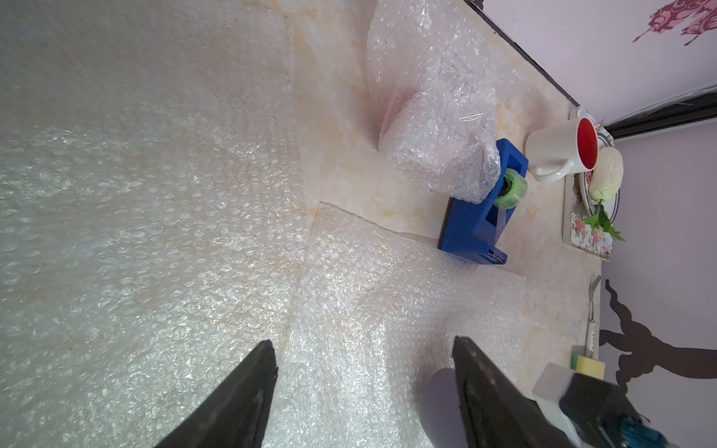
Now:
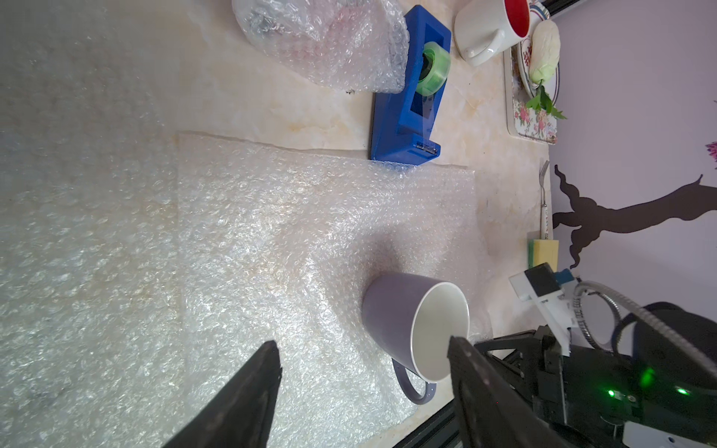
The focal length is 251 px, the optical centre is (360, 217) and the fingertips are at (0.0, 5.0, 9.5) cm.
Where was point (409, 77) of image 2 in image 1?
[490, 194]
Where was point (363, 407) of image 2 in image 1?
out of view
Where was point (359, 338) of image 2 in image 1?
[402, 414]
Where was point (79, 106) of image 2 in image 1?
[261, 182]
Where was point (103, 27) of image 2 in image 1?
[290, 132]
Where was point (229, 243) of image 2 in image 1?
[329, 293]
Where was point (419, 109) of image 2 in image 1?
[494, 220]
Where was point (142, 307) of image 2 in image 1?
[256, 339]
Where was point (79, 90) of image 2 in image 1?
[265, 172]
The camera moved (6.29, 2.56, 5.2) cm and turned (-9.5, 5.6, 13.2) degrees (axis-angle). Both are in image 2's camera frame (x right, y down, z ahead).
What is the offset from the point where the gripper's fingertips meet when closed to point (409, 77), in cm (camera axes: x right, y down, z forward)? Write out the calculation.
Same point in image 1: (490, 194)
Lens distortion: small, but non-square pixels can throw off triangulation
Estimated depth: about 26.3 cm
Right of the camera: about 5.2 cm
Down from the camera: about -13.7 cm
From the fingertips = (right, down, depth) - fingertips = (5.2, -13.7, 26.3) - (0.0, 5.0, 9.5) = (5.2, -18.7, 16.8) cm
Between the fingers? no
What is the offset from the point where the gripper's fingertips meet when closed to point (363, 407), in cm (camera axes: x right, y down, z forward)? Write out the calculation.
Same point in image 1: out of view, so can't triangulate
Estimated depth: about 28.4 cm
Right of the camera: about 0.4 cm
Down from the camera: about 20.2 cm
From the fingertips = (right, down, depth) - fingertips = (0.4, 20.2, 28.4) - (0.0, 5.0, 9.5) = (0.4, 15.2, 18.9) cm
Between the fingers? no
